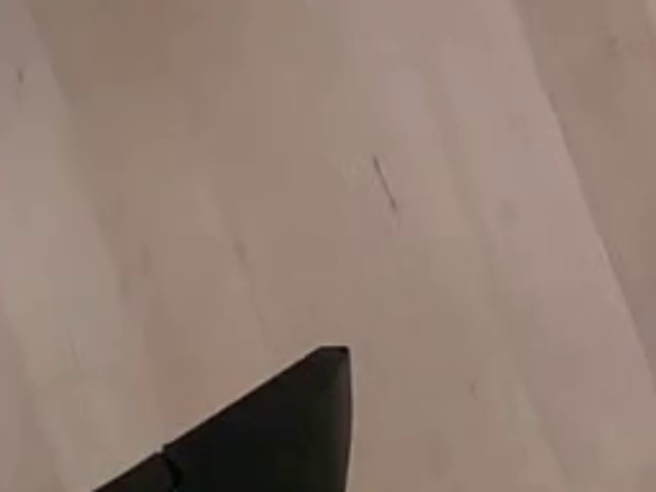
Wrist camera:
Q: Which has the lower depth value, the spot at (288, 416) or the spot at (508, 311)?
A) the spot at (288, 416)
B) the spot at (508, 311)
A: A
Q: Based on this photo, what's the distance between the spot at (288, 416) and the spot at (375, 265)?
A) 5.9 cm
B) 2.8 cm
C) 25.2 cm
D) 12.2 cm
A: C
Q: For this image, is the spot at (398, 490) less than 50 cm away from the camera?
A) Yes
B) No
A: A
